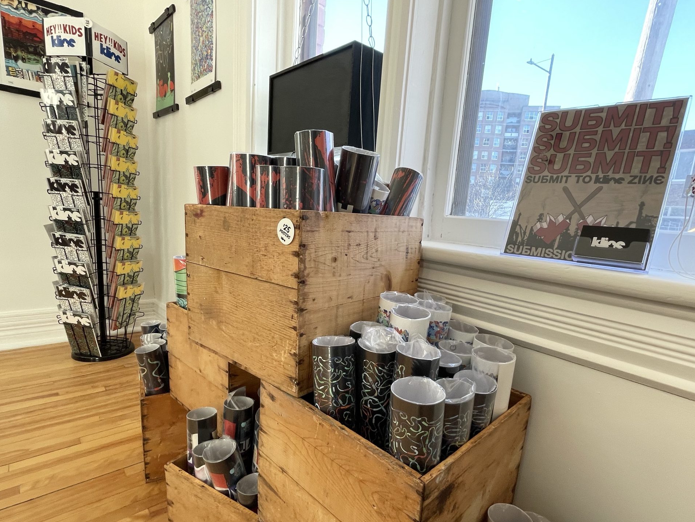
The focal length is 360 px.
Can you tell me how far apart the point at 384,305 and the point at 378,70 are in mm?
832

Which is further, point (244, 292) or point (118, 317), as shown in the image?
point (118, 317)

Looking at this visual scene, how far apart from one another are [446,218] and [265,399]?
2.30 feet

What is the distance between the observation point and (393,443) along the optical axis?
48cm

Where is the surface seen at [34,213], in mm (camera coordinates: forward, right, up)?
(2462, -2048, 292)

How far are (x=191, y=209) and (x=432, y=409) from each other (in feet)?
2.29

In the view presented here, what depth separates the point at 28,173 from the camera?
95.8 inches

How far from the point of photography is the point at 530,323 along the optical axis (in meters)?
0.72

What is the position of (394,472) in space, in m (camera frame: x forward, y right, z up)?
(0.45, 0.06, -0.28)

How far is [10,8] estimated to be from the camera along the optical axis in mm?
2305

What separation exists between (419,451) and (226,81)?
187 centimetres

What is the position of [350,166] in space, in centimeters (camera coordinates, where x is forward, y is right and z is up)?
(73, 1, 18)

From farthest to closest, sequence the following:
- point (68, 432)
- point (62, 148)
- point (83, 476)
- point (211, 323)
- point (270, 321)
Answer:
point (62, 148) → point (68, 432) → point (83, 476) → point (211, 323) → point (270, 321)

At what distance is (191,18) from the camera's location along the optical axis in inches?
83.6

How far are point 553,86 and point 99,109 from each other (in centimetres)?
235

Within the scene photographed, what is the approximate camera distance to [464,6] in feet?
3.35

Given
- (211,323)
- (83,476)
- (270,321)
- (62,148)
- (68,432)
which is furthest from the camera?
(62,148)

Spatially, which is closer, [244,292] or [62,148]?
[244,292]

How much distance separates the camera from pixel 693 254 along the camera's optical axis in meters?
0.64

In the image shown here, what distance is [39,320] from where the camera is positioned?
245 cm

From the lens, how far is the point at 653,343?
0.57 m

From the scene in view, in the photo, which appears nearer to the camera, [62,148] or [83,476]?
[83,476]

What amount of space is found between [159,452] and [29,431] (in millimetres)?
691
